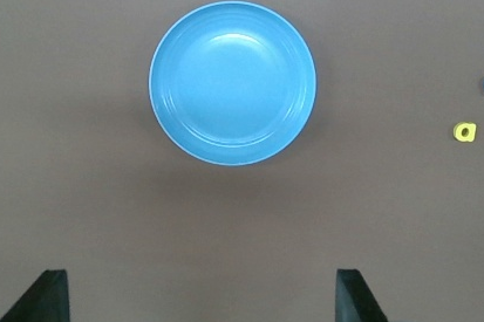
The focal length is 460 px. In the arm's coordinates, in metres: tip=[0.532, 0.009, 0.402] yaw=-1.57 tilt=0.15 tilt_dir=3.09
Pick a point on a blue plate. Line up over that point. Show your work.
Blue plate: at (232, 68)
Spot straight below the gripper: (225, 83)
Error right in the picture ≈ 0.009 m
Error up in the picture ≈ 0.018 m
Picture right, in the arm's axes = (cos(yaw), sin(yaw)) = (cos(-1.57), sin(-1.57)) = (0.001, -1.000)
Picture up, in the arm's axes = (-sin(yaw), cos(yaw)) = (1.000, 0.001)
Move = error right · picture right + error up · picture up = 0.009 · (0.001, -1.000) + 0.018 · (1.000, 0.001) = (0.018, -0.009) m
Goal = tip + move = (0.532, 0.009) + (0.018, -0.009) = (0.550, 0.000) m
Distance to move = √(0.018² + (-0.009)²) = 0.02012 m
Lined up to begin with (within 0.02 m)? 0.02012 ≥ 0.02, so no
